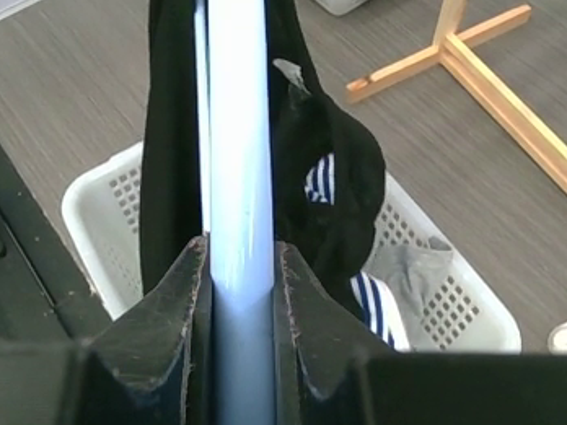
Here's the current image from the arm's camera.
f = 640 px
1. Does this frame include the blue bar? Write 1 for yes and 0 for no.
1
